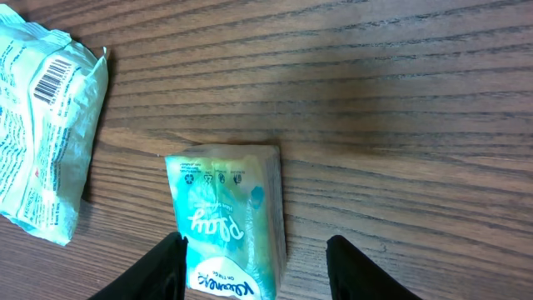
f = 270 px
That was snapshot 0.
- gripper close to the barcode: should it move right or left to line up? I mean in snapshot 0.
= left
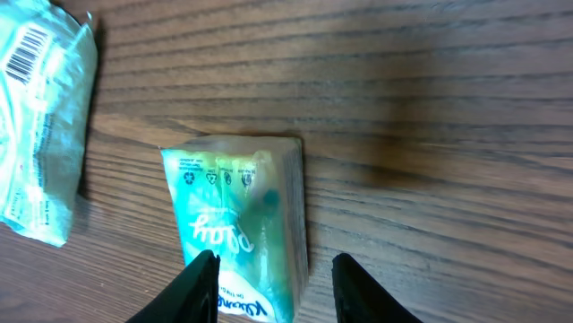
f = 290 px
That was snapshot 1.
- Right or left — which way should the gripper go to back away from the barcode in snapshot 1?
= right
